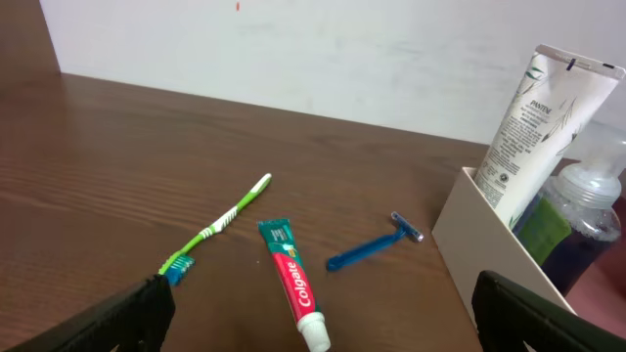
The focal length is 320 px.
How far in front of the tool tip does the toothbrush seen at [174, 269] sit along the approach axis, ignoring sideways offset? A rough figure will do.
14 cm
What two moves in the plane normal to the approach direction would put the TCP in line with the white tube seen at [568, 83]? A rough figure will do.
19 cm to the right, then 3 cm up
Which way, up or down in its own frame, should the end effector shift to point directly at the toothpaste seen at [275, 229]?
down
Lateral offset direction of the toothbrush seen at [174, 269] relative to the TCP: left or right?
left
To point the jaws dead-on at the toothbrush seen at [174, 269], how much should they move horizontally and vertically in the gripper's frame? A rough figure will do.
12 cm to the left, then 12 cm down
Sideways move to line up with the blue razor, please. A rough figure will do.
5 cm to the right
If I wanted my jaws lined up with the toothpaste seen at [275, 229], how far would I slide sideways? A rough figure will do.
4 cm to the left
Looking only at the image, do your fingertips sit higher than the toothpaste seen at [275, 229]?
no
